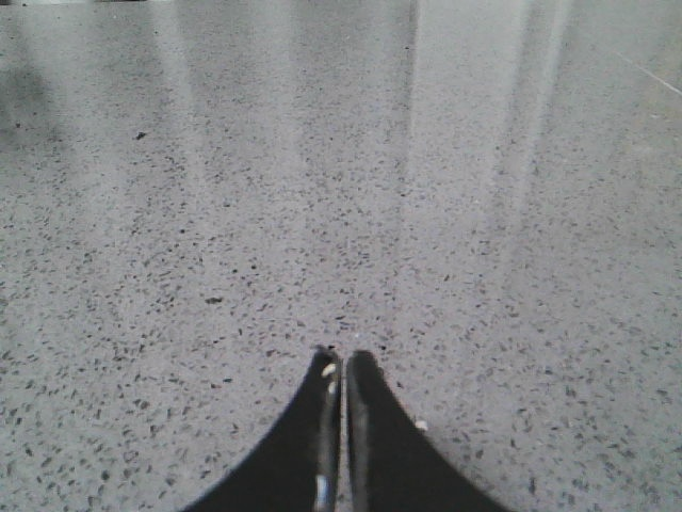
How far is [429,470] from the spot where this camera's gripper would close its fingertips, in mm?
47

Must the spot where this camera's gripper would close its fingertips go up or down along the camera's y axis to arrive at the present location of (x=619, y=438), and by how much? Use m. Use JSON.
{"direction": "down", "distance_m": 0.023}

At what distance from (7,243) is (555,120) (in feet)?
0.985

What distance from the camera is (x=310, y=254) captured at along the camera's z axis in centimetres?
21.7

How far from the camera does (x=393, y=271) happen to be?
20.8 centimetres

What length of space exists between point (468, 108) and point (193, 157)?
176 millimetres

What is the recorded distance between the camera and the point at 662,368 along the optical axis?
0.555 feet

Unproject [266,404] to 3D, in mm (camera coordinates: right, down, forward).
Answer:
(-24, 48, 158)

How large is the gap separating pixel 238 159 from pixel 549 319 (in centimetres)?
17.8

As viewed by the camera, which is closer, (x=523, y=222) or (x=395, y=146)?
(x=523, y=222)

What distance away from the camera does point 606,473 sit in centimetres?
14.1

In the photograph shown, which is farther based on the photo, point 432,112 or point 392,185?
point 432,112

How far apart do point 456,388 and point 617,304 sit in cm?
7.5

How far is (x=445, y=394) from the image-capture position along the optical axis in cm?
16.1

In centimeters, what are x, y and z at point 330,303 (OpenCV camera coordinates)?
(-0.5, 2.2, 19.3)

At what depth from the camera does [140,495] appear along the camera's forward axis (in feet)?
0.447

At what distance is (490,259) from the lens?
8.40 inches

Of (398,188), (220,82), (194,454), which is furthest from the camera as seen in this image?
(220,82)

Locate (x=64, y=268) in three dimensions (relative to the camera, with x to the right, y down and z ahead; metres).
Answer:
(-0.112, 0.009, 0.209)

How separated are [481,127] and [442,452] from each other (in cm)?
22.0

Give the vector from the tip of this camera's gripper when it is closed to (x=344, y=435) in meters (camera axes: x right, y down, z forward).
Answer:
(-0.001, 0.014, 0.008)

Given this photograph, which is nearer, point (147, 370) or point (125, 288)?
point (147, 370)

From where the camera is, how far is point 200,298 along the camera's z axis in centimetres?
19.5

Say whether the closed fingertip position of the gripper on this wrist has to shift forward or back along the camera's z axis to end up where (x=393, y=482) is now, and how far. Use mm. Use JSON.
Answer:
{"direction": "back", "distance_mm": 49}

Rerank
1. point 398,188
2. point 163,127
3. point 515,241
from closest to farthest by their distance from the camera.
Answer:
1. point 515,241
2. point 398,188
3. point 163,127

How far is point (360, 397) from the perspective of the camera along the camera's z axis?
0.092 meters

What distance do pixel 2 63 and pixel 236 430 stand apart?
0.400 meters
